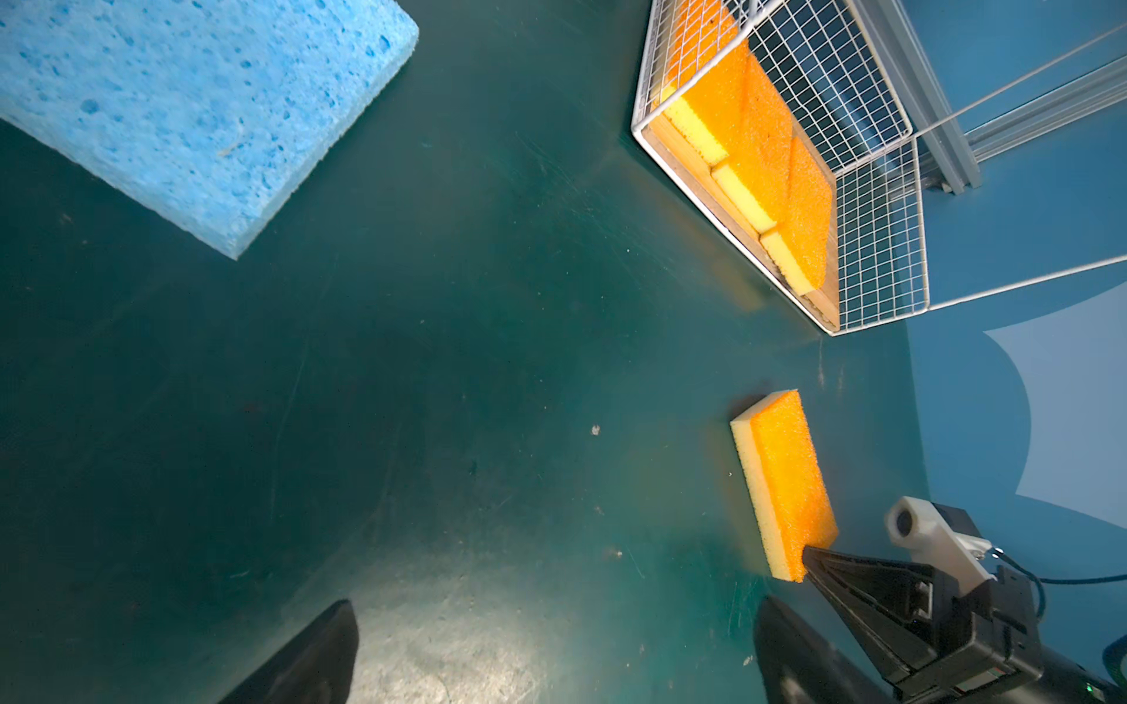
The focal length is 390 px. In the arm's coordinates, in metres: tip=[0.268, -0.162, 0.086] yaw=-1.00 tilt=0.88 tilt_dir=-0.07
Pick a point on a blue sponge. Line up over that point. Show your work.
Blue sponge: pixel (197, 98)
Where the gripper would land: (445, 540)
Gap right in the image: about -0.089 m
Gap up in the image: about 0.132 m
Image right, in the arm's axes = (cos(yaw), sin(yaw)) = (cos(-1.00), sin(-1.00)) = (0.540, -0.841)
Image up, in the arm's axes = (-sin(yaw), cos(yaw)) = (0.841, 0.540)
Move = gap right * image right + gap up * image up = -0.089 * (0.540, -0.841) + 0.132 * (0.841, 0.540) = (0.063, 0.146) m
New position = tip + move = (0.268, -0.162) + (0.063, 0.146) = (0.331, -0.016) m
Length of the move = sqrt(0.063^2 + 0.146^2) = 0.159 m
Already lined up (within 0.02 m)? 0.159 >= 0.02, so no
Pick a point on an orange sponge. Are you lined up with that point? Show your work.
Orange sponge: pixel (769, 429)
Where the gripper would land: (445, 540)
Gap right in the image: about 0.219 m
Gap up in the image: about 0.046 m
Image right, in the arm's axes = (cos(yaw), sin(yaw)) = (cos(-1.00), sin(-1.00)) = (0.540, -0.841)
Image up, in the arm's axes = (-sin(yaw), cos(yaw)) = (0.841, 0.540)
Move = gap right * image right + gap up * image up = 0.219 * (0.540, -0.841) + 0.046 * (0.841, 0.540) = (0.157, -0.159) m
New position = tip + move = (0.268, -0.162) + (0.157, -0.159) = (0.425, -0.321) m
Length of the move = sqrt(0.157^2 + (-0.159)^2) = 0.223 m
Lined up (within 0.02 m)? 0.223 >= 0.02, so no
